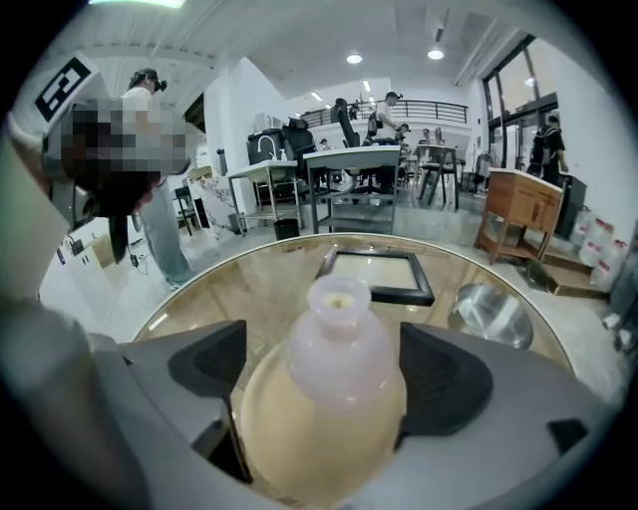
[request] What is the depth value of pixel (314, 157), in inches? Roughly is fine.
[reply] Around 41in
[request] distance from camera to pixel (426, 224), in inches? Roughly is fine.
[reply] Around 50in
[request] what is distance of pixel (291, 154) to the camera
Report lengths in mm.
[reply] Around 1661mm
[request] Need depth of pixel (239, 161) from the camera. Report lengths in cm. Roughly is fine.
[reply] Around 170cm
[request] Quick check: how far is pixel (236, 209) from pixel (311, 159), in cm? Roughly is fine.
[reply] Around 113cm
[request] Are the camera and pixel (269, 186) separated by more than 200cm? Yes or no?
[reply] No
